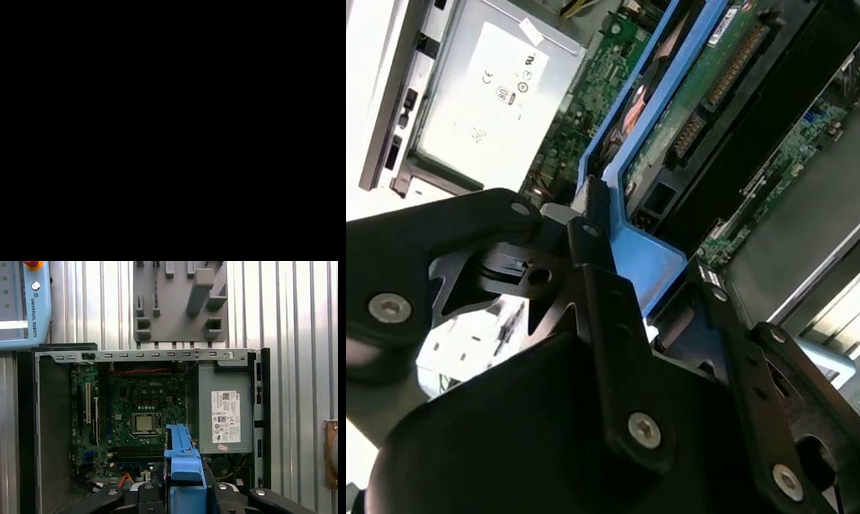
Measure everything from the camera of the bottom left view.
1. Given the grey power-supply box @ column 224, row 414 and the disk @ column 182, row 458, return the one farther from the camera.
the grey power-supply box
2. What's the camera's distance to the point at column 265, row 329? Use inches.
18.5 in
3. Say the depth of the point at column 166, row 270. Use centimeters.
44.7 cm
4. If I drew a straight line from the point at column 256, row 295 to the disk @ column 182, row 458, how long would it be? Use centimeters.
46.3 cm
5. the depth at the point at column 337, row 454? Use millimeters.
451 mm
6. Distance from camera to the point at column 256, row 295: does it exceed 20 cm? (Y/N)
Y
